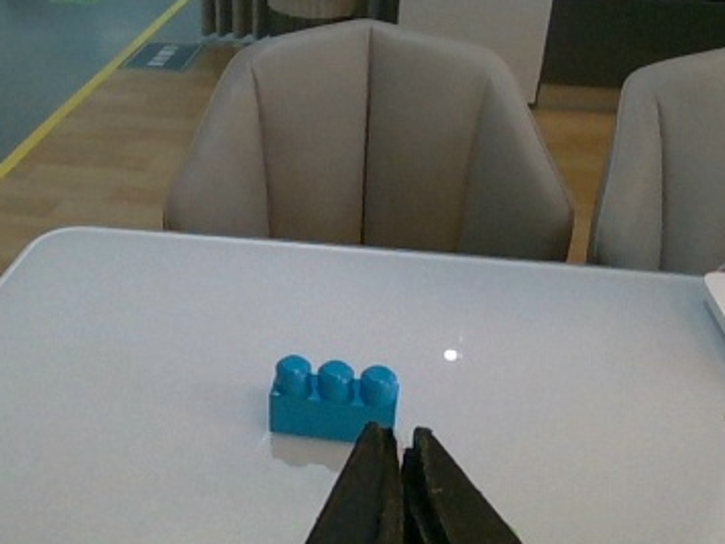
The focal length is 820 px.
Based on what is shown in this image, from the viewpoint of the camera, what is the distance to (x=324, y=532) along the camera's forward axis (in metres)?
0.077

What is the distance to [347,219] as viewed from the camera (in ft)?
3.233

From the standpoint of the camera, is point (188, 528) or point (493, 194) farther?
point (493, 194)

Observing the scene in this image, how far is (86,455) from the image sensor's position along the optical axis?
59.3cm

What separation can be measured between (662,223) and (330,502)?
96.5cm

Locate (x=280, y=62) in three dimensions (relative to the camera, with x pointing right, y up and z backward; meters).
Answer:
(-0.094, 0.239, -0.924)

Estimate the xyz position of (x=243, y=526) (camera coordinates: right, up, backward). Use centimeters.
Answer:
(-8.1, -17.2, -54.5)

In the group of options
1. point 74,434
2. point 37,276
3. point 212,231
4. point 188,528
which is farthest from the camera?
point 212,231

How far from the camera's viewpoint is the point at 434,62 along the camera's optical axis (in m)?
0.933

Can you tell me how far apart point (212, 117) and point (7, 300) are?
316mm

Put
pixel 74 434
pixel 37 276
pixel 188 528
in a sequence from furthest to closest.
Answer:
pixel 37 276
pixel 74 434
pixel 188 528

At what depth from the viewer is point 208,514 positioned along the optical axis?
0.552 meters

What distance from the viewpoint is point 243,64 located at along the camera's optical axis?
3.060 feet

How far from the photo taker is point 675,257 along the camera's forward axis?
0.986 metres

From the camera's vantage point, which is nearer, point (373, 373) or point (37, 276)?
point (373, 373)

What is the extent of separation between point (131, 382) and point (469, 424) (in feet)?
0.918

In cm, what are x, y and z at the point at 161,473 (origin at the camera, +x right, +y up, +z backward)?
(-14.6, -14.7, -58.3)

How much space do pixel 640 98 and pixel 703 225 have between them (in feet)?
0.550

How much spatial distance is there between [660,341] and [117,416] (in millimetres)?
491

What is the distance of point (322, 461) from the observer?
602 millimetres

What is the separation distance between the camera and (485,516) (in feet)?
0.267

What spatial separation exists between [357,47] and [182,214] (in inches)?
10.93
